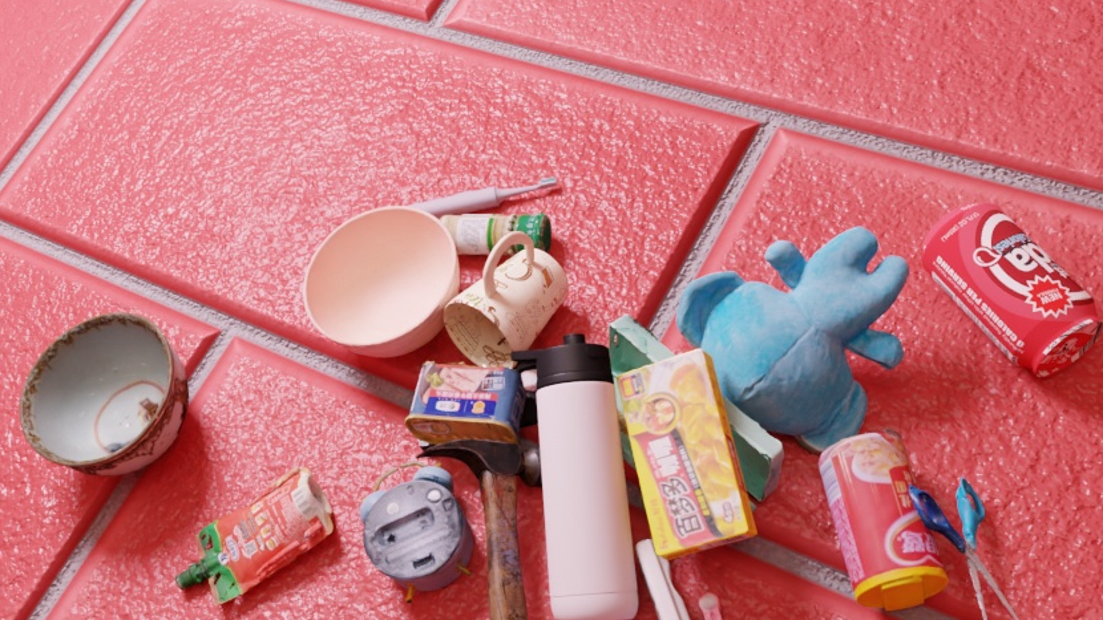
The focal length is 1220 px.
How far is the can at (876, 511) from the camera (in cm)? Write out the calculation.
Opposite edges: (851, 436), (908, 608)
Actual size ≈ 13.7 cm
Apparent size = √((908 − 851)² + (608 − 436)²) = 181 px
Distance from the camera = focal length × actual size ÷ apparent size = 1220 × 13.7 ÷ 181 = 92.3 cm
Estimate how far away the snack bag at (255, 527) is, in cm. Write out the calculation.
Opposite edges: (178, 587), (323, 490)
Actual size ≈ 15.5 cm
Apparent size = √((323 − 178)² + (587 − 490)²) = 174 px
Distance from the camera = focal length × actual size ÷ apparent size = 1220 × 15.5 ÷ 174 = 108.7 cm
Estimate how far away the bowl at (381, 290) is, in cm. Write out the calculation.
Opposite edges: (303, 282), (460, 281)
Actual size ≈ 14.7 cm
Apparent size = √((460 − 303)² + (282 − 281)²) = 157 px
Distance from the camera = focal length × actual size ÷ apparent size = 1220 × 14.7 ÷ 157 = 114.2 cm
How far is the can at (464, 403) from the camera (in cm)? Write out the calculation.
Opposite edges: (411, 402), (523, 402)
Actual size ≈ 9.7 cm
Apparent size = 523 − 411 = 112 px
Distance from the camera = focal length × actual size ÷ apparent size = 1220 × 9.7 ÷ 112 = 105.7 cm
